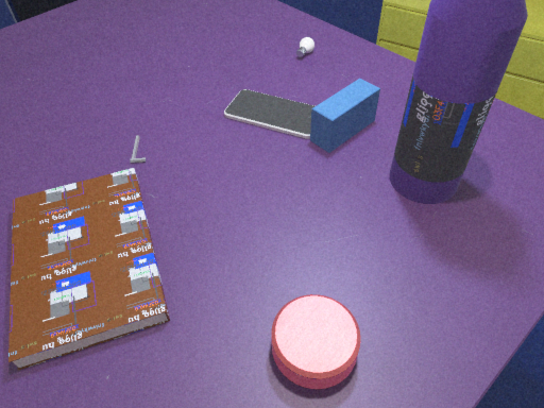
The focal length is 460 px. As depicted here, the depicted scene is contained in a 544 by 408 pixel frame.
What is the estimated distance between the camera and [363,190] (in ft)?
1.97

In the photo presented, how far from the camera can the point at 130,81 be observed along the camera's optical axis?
78.0cm

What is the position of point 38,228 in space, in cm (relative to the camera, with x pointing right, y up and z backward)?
(-28.0, -3.0, -54.4)

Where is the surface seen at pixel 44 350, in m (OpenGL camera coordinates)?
(-0.223, -0.143, -0.444)

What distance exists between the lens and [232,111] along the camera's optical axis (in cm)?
70.5

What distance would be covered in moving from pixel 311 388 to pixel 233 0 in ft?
2.69

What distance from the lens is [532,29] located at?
4.384 feet

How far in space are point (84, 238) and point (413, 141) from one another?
39.9 centimetres

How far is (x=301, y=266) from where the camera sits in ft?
1.73

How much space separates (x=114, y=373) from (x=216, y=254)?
166 mm

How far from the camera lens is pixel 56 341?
0.45 metres

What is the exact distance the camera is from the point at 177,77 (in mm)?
785

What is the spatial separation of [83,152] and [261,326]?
1.254 ft

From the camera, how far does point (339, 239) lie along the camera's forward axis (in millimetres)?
549

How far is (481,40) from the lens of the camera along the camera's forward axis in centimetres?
41.4

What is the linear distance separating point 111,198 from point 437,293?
40.3cm

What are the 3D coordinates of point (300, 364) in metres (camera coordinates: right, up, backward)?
(0.025, -0.146, -0.415)
